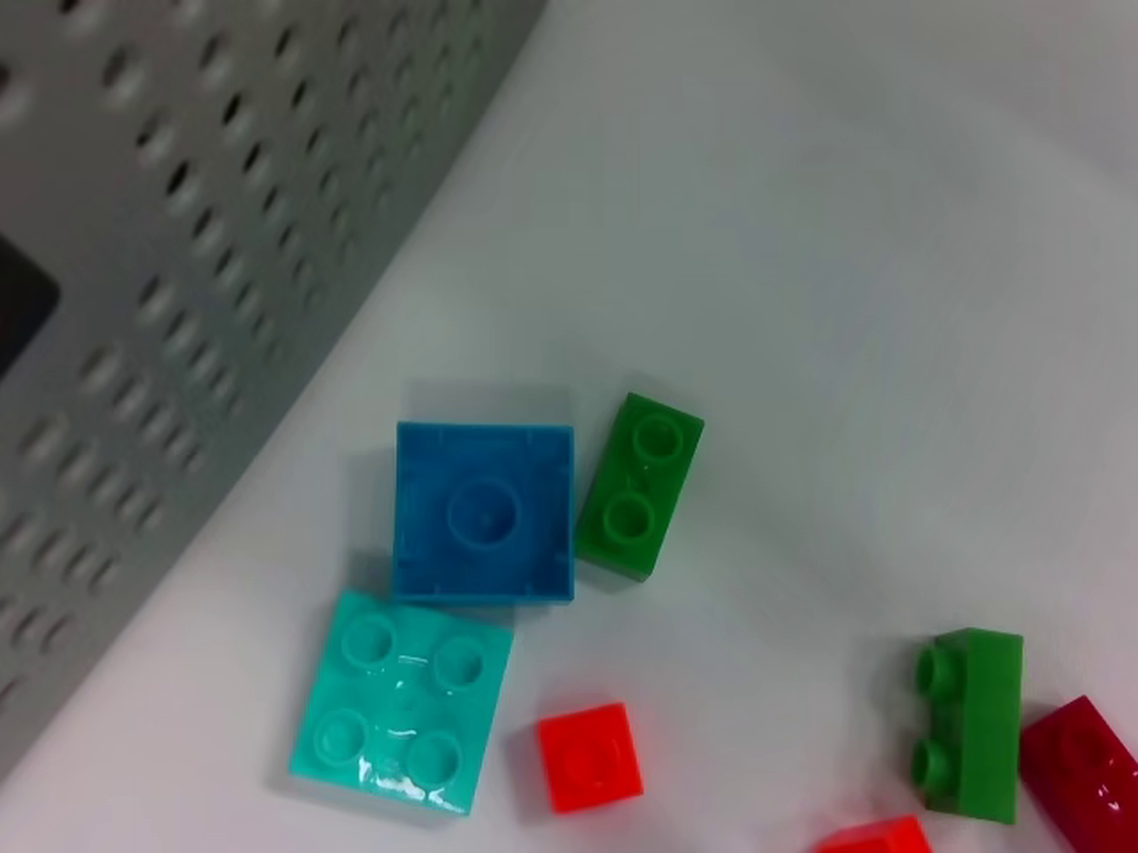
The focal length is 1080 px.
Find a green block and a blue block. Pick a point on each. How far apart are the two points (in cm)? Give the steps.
Green block: pixel (630, 505), depth ≈ 19.3 cm
Blue block: pixel (484, 493), depth ≈ 19.2 cm
Offset across the image ≈ 2.6 cm
Depth offset = 19.3 - 19.2 = 0.1 cm
Distance = √(offset across the image² + depth offset²) = √(2.6² + 0.1²) = 2.6 cm
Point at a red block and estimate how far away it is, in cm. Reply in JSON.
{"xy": [1076, 768], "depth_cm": 18.6}
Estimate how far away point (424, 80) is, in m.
0.167
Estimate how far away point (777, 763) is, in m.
0.192
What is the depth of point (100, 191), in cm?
10.4
